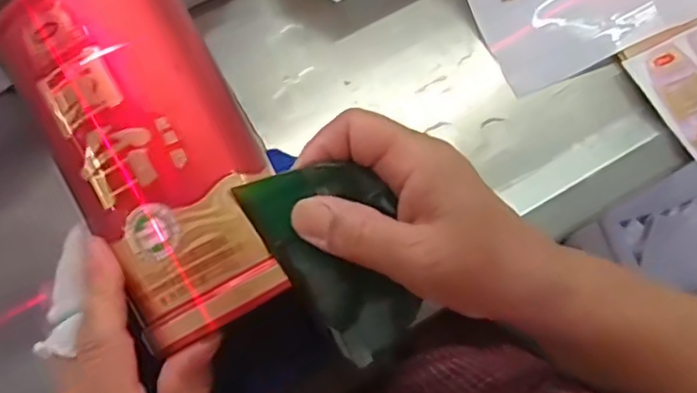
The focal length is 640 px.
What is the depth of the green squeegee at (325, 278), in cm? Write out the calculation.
Endpoints: (266, 178), (390, 359)
Physical size ≈ 9.5 cm
Size in the image = √((390 − 266)² + (359 − 178)²) = 219 px
Depth = focal length × physical size / size in the image = 640 × 9.5 / 219 = 27.8 cm
